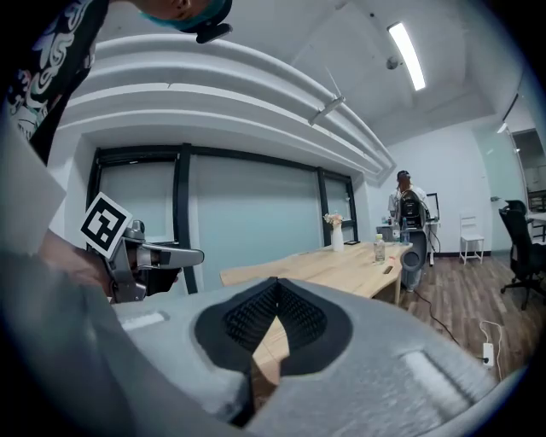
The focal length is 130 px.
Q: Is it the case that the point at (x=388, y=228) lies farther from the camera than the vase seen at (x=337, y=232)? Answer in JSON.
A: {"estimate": true}
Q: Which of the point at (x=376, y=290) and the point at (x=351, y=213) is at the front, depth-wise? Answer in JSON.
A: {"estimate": "point at (x=376, y=290)"}
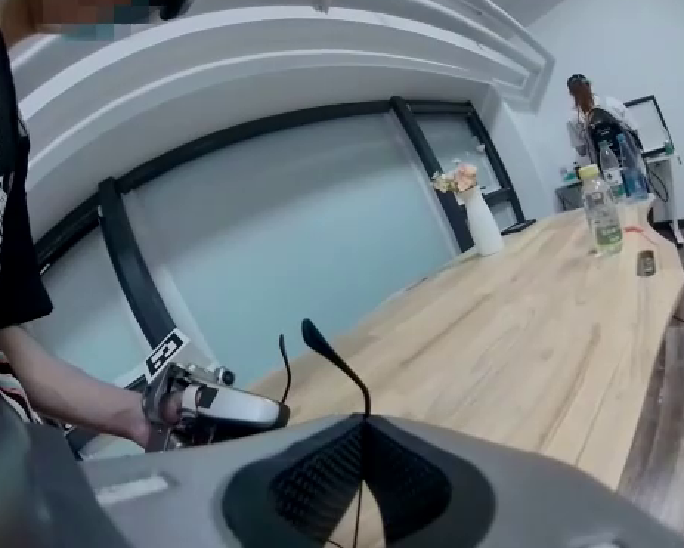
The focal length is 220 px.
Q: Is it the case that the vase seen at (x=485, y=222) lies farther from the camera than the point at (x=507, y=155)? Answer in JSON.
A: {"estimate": false}
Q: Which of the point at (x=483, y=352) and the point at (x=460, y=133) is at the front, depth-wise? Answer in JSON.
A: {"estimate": "point at (x=483, y=352)"}
